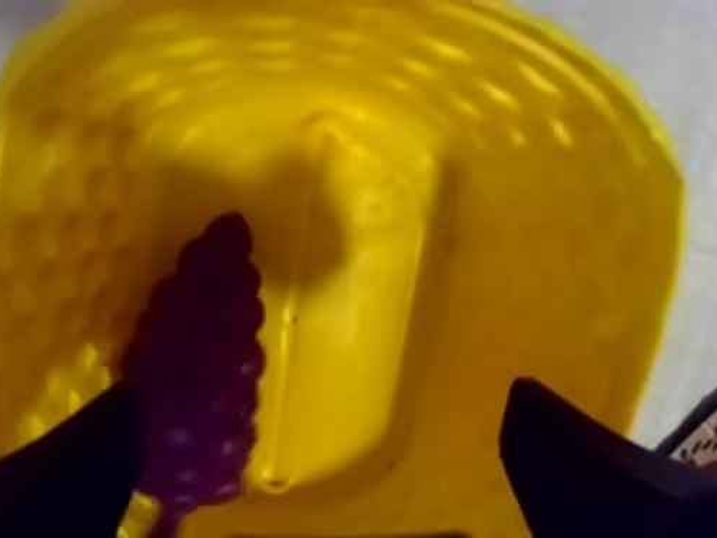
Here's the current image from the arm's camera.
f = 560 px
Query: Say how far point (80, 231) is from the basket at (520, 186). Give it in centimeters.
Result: About 15.9 centimeters
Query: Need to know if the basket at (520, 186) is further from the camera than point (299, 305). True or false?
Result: False
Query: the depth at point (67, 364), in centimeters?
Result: About 17.2 centimeters
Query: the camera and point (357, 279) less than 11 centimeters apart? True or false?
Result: False
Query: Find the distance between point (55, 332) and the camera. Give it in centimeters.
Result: About 16.0 centimeters
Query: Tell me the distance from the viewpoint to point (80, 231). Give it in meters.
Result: About 0.168 meters
